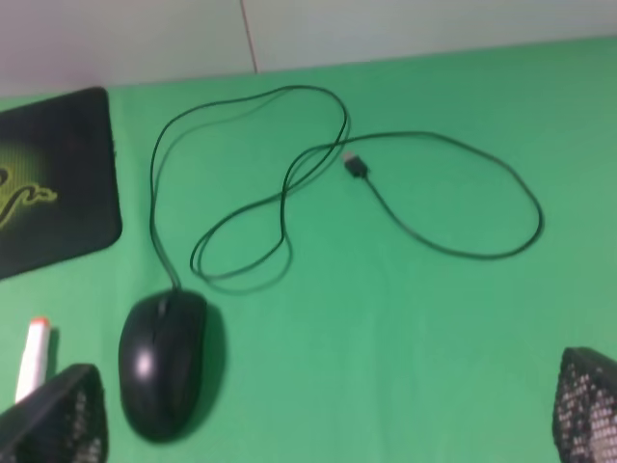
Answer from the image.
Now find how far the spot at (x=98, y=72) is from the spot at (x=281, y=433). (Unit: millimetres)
Approximately 456 mm
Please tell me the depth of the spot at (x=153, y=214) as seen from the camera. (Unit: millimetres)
Approximately 537 mm
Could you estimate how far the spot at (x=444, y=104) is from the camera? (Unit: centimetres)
Approximately 60.7 cm
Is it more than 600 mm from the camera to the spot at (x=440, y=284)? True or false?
False
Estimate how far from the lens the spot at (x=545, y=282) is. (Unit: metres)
Approximately 0.462 m
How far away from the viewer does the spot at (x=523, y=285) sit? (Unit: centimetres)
Approximately 46.1 cm
